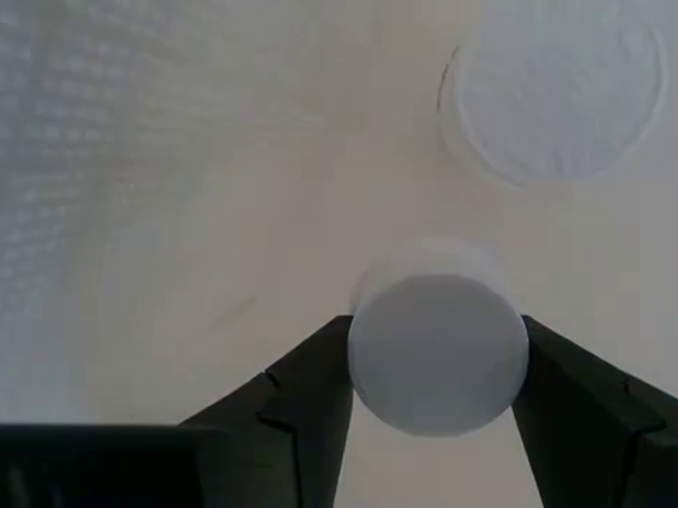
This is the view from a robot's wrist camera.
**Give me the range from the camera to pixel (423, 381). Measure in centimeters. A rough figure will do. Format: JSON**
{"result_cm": 9}

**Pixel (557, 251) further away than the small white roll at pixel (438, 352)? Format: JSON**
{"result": true}

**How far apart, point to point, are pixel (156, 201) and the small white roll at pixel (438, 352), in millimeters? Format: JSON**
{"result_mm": 175}

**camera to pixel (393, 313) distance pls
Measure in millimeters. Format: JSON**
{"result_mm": 86}

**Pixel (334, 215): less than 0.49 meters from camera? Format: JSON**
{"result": true}

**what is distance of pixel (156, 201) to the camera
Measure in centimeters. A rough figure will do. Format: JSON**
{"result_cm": 22}

